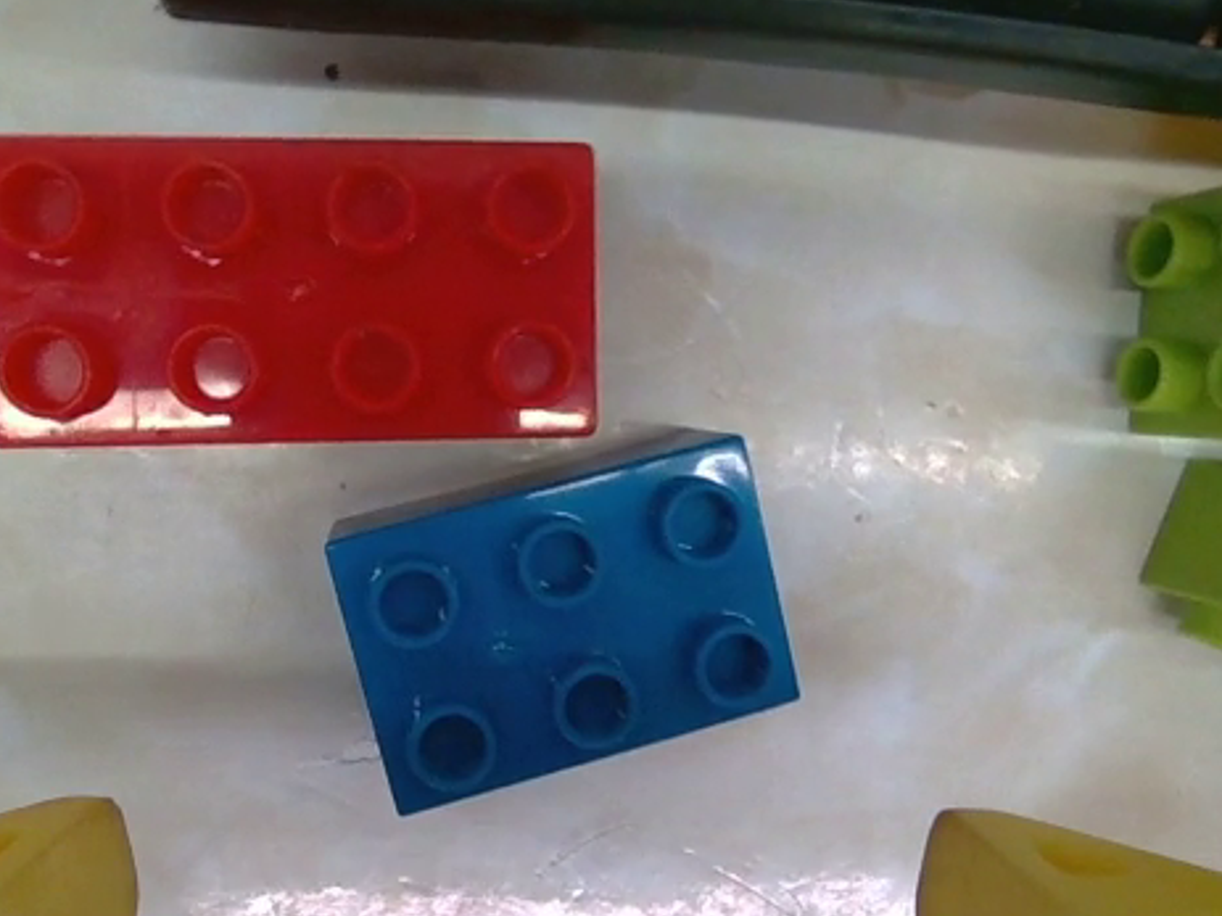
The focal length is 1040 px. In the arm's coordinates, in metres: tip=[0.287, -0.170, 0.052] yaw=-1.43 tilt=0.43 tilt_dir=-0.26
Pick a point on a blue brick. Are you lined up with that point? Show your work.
Blue brick: at (579, 613)
Spot straight below the gripper: (494, 782)
Offset right in the image ≈ 0.010 m
Offset up in the image ≈ 0.018 m
Image right, in the arm's axes = (cos(yaw), sin(yaw)) = (cos(-1.43), sin(-1.43)) = (0.140, -0.990)
Image up, in the arm's axes = (-sin(yaw), cos(yaw)) = (0.990, 0.140)
Move = offset right · image right + offset up · image up = 0.010 · (0.140, -0.990) + 0.018 · (0.990, 0.140) = (0.019, -0.007) m
New position = tip + move = (0.287, -0.170) + (0.019, -0.007) = (0.306, -0.177) m
Length of the move = √(0.019² + (-0.007)²) = 0.02025 m
Lined up (within 0.02 m)? 0.02025 ≥ 0.02, so no
